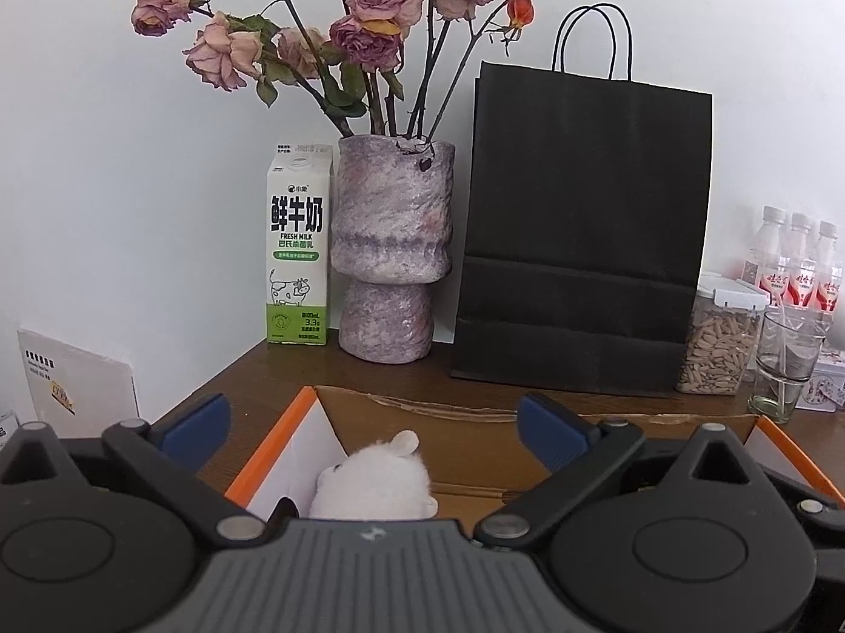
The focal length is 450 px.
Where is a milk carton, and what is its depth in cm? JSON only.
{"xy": [297, 248], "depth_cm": 49.9}
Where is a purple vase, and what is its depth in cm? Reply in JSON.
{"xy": [391, 248], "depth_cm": 44.6}
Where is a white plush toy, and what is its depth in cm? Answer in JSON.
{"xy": [378, 478], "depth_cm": 20.1}
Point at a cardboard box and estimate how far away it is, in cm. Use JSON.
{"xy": [479, 449], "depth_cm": 26.7}
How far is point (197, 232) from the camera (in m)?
0.639
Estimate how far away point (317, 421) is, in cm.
26.4
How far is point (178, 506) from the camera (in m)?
0.063
